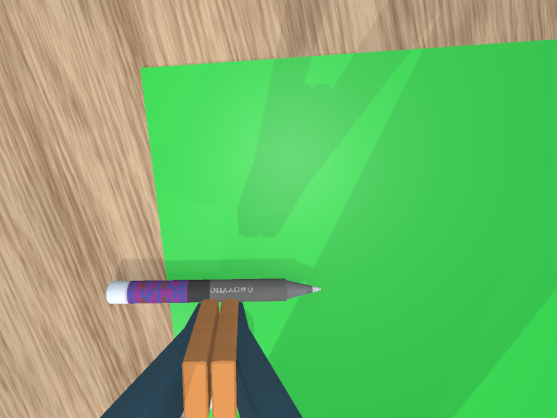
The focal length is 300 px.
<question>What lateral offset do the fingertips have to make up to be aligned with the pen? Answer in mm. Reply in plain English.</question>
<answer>For the pen: 9 mm left.</answer>
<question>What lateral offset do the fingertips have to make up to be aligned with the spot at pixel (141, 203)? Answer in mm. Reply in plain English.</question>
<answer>For the spot at pixel (141, 203): 38 mm left.</answer>
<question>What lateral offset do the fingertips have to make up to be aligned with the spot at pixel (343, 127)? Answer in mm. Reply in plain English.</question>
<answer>For the spot at pixel (343, 127): 53 mm right.</answer>
